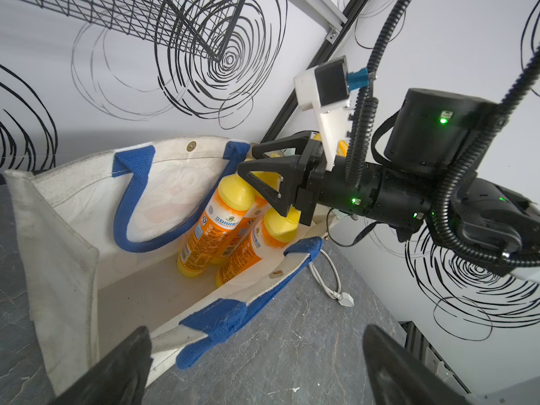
Horizontal centring requires the bag @ x=108, y=213 to move toward the right.
Side of the yellow squat bottle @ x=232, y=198 the gripper is on (as seen in the image): right
